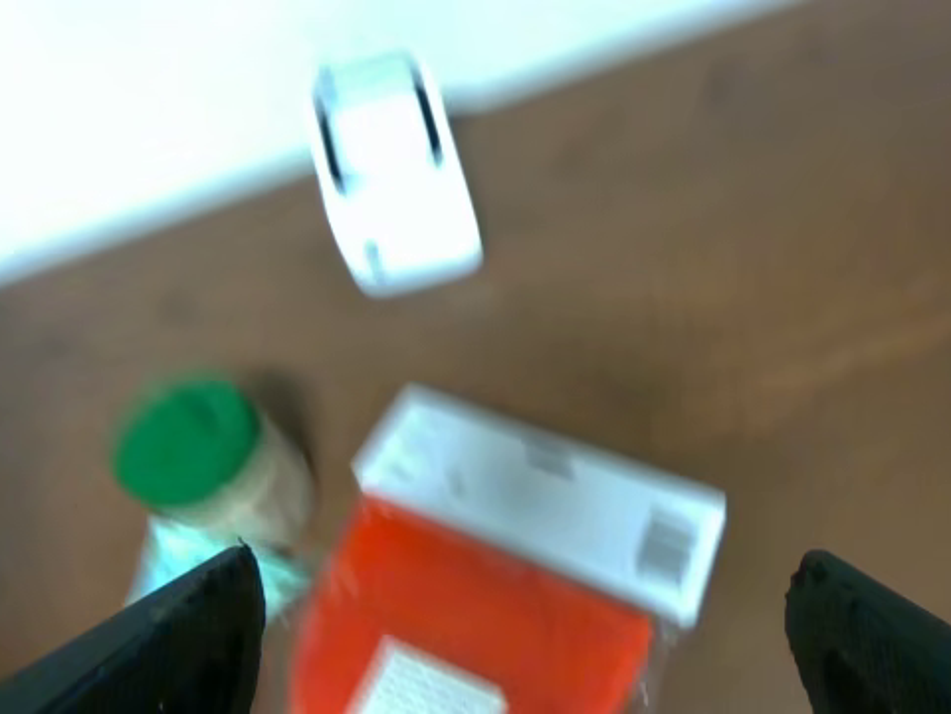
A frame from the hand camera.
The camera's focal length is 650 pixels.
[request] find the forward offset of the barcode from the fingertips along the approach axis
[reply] 18.4 cm
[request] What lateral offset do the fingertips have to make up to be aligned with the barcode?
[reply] 7.1 cm to the right
